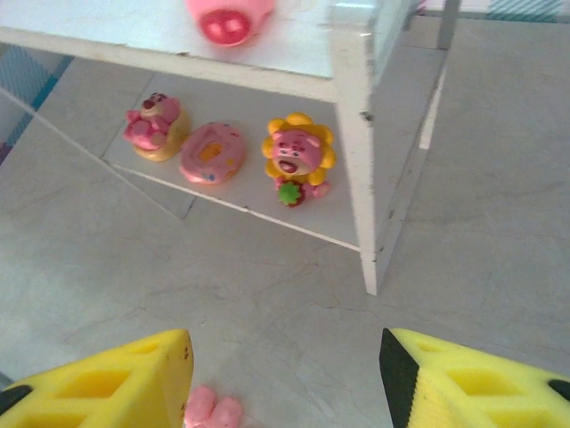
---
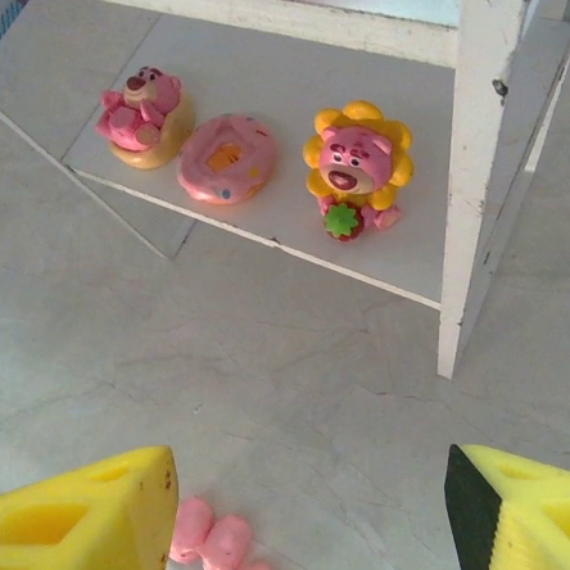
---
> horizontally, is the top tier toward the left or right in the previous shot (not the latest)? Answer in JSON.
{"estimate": "left"}
